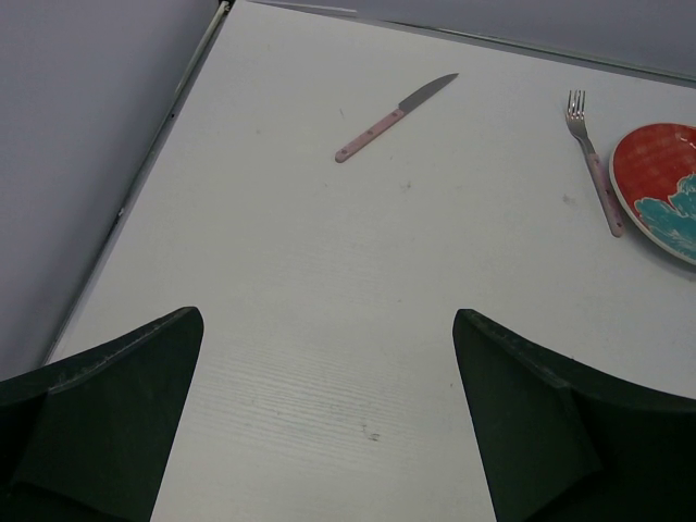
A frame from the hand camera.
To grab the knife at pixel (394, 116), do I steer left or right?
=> right
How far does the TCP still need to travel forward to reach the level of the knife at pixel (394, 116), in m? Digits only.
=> 0.40
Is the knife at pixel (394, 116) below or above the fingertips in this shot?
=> above
